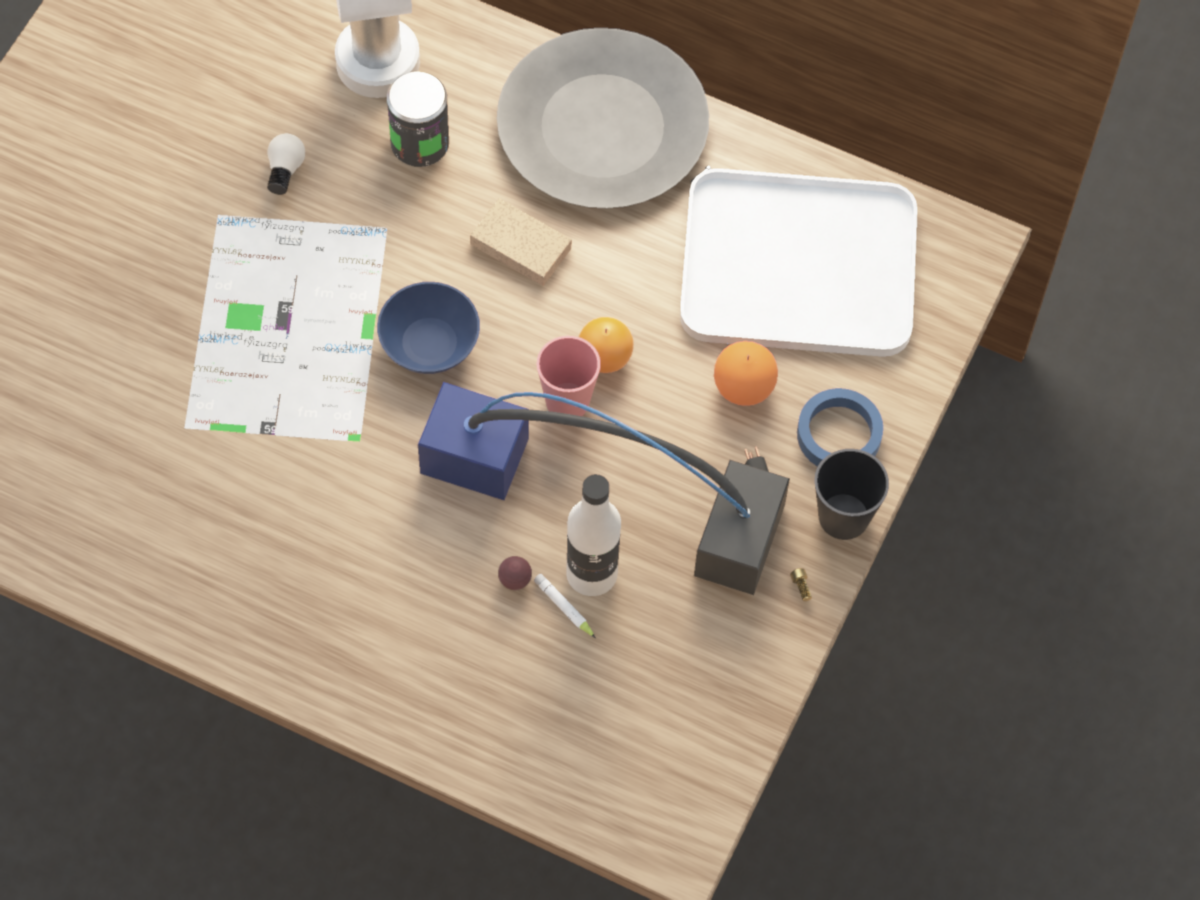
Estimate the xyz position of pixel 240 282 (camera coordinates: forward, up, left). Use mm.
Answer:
(3497, 205, 440)

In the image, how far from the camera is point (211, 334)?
3.464 m

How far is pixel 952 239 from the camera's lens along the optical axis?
354.7 cm

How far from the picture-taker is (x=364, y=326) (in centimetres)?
347.4

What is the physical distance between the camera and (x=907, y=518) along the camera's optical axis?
4.239 metres

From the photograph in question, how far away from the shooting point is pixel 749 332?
347.8 centimetres

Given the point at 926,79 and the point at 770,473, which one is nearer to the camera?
the point at 770,473

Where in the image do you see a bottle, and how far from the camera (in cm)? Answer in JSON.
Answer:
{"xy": [593, 539], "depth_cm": 319.0}

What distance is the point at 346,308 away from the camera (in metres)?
3.484

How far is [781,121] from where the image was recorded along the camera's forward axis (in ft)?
13.457

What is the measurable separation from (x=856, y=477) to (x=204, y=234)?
861 mm

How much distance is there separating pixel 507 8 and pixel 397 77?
62.1 centimetres

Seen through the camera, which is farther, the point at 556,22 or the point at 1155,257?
the point at 1155,257

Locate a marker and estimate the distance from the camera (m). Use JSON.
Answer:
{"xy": [563, 604], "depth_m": 3.303}

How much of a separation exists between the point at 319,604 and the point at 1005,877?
3.935 ft

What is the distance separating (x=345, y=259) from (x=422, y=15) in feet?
1.226

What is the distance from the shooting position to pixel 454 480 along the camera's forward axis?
132.61 inches

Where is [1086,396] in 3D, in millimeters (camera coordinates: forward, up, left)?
(4337, 81, -738)
